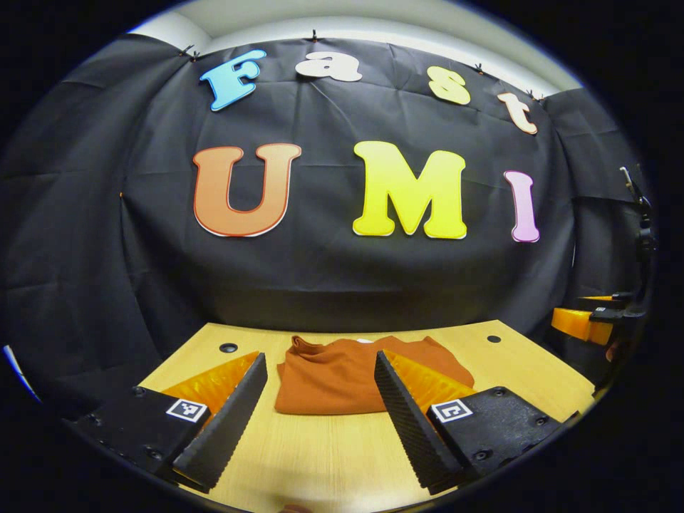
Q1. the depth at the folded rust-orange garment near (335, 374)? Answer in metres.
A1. Depth: 0.426m.

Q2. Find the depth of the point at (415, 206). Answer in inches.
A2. The point at (415, 206) sits about 22.0in away.

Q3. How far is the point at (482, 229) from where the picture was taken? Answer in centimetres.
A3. Depth: 58.3cm.

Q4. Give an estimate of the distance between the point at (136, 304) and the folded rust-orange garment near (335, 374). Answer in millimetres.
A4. roughly 599mm

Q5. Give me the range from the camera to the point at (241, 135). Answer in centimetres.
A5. The camera is 47.5cm from the point at (241, 135).

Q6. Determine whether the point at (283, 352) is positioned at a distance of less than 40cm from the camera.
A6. no

